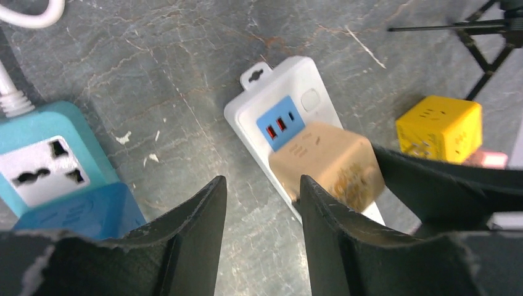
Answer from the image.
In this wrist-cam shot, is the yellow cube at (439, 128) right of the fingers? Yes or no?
yes
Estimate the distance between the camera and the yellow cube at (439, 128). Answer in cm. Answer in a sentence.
The distance between the lens and the yellow cube at (439, 128) is 26.9 cm.
